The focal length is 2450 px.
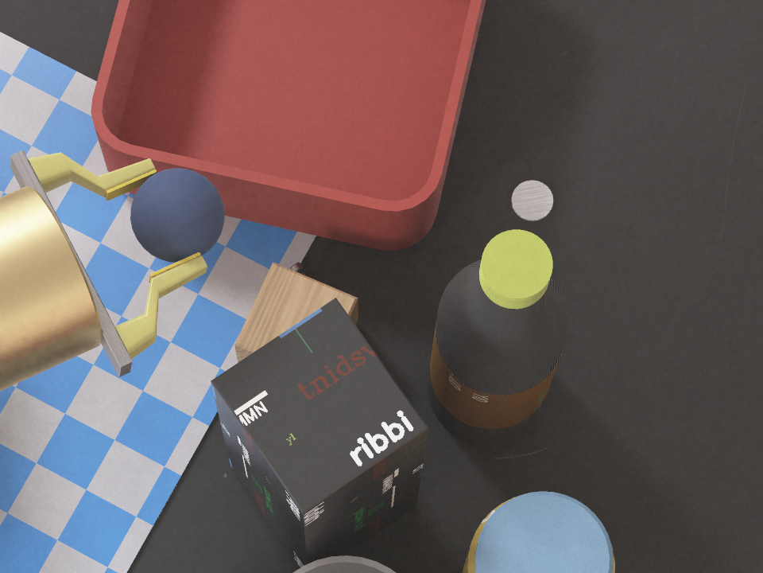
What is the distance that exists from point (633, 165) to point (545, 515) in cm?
24.8

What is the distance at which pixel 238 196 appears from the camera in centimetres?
122.5

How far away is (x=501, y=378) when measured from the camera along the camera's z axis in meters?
1.10

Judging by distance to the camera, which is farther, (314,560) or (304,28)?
(304,28)

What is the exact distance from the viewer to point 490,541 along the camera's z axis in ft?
3.60

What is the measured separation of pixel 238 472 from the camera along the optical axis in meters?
1.21

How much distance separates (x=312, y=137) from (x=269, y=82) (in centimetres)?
3.8

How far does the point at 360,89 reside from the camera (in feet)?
4.20

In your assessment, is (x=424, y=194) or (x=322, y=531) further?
(x=424, y=194)

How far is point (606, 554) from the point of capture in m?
1.10

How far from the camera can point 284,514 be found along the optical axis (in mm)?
1113

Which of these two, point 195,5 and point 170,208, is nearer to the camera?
point 170,208

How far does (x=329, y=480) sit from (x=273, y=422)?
0.113 feet

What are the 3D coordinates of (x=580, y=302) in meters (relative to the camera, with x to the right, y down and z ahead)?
(0.102, 0.008, 1.257)

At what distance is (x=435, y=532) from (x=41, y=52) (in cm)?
32.7

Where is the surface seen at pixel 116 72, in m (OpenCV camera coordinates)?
(-0.133, -0.107, 1.227)

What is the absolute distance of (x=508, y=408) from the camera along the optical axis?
115.5 centimetres
